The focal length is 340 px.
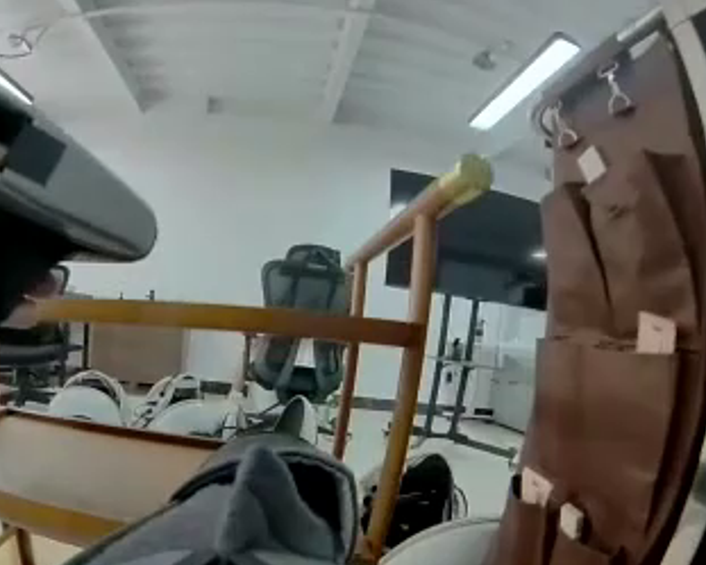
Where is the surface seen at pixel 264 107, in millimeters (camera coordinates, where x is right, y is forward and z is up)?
(-736, 3217, 1700)

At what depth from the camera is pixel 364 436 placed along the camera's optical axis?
2.25m

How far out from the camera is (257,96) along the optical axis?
314.9 centimetres

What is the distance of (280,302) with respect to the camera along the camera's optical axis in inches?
68.65

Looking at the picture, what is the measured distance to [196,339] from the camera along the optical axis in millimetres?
2718

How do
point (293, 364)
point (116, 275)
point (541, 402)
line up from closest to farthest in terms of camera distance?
point (541, 402)
point (293, 364)
point (116, 275)

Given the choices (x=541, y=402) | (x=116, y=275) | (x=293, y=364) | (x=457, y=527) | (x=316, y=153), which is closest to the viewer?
(x=541, y=402)

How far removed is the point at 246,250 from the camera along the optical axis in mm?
2947

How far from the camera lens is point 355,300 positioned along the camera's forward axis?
1.772 feet

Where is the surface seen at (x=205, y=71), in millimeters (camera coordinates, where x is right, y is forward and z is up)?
(-1113, 2731, 1910)

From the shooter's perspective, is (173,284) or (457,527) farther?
(173,284)

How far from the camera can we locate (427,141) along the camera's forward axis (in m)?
3.63

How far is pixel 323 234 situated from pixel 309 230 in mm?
127

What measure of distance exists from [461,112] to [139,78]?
2.92 metres

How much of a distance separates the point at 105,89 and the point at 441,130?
322.3cm

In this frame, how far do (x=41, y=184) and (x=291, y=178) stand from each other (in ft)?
10.65

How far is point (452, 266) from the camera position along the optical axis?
7.201 ft

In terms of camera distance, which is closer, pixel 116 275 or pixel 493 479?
pixel 493 479

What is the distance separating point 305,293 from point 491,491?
139.3cm

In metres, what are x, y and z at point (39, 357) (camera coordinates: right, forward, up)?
(-1.622, 1.273, -0.307)

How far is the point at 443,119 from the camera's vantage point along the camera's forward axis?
3.53 m

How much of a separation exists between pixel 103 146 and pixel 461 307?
11.948 ft

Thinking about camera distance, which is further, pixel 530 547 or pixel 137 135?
pixel 137 135
